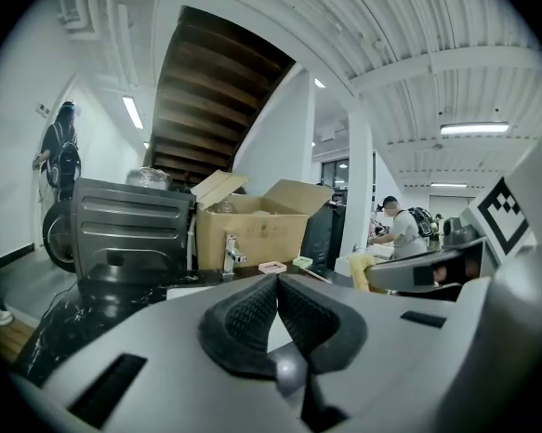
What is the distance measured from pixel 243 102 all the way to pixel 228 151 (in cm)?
78.2

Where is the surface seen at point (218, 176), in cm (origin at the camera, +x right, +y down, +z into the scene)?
(-33.9, -25.6, 84.2)

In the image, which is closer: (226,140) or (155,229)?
(155,229)

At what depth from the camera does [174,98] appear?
105.1 cm

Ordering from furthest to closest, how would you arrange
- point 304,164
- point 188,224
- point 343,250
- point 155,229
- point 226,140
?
1. point 226,140
2. point 343,250
3. point 304,164
4. point 188,224
5. point 155,229

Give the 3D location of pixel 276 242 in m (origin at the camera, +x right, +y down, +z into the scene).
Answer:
(0.026, 0.123, 0.666)

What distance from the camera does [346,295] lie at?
0.229ft

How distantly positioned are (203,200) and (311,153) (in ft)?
2.961

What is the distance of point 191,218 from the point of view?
641 millimetres

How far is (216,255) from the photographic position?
1.795 ft

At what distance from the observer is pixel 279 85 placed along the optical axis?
119.8 centimetres

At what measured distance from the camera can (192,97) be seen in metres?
1.154

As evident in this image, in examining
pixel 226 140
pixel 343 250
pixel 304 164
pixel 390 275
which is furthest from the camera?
pixel 226 140

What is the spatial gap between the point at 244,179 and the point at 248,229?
0.212 metres

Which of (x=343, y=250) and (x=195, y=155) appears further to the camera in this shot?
(x=195, y=155)

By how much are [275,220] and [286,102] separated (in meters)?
1.380

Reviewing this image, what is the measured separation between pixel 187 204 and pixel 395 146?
324.5cm

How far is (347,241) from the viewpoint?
1.414 metres

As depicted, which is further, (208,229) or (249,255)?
(249,255)

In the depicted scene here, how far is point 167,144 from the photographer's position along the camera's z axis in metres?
1.643

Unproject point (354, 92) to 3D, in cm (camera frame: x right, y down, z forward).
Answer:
(96.5, -141.6, 111.6)

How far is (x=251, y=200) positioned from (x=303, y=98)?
1084mm

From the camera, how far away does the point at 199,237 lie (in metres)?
0.586
